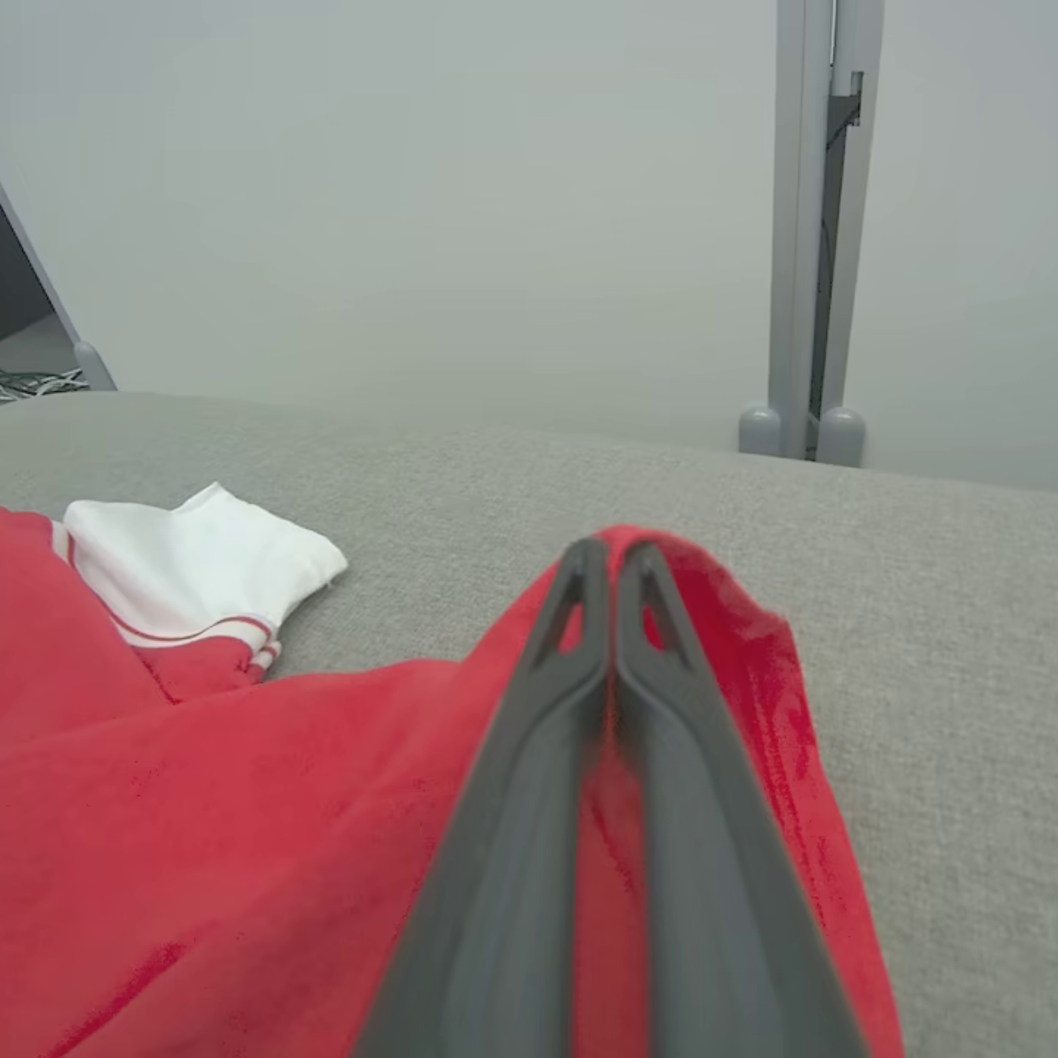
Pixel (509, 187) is 81 mm above the tabletop.
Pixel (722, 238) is 40 mm above the tabletop.
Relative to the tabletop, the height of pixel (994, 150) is 100 mm.
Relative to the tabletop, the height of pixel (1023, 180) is 81 mm.
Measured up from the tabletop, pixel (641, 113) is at 131 mm.
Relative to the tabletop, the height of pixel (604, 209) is 63 mm.
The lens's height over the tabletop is 176 mm.
